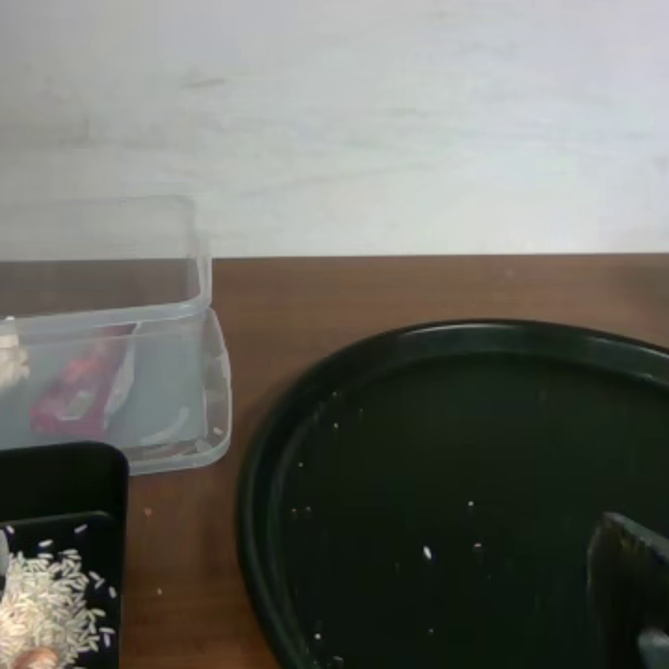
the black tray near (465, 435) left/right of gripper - right
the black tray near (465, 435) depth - 374 mm
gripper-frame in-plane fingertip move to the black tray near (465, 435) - 104 mm right, 148 mm down
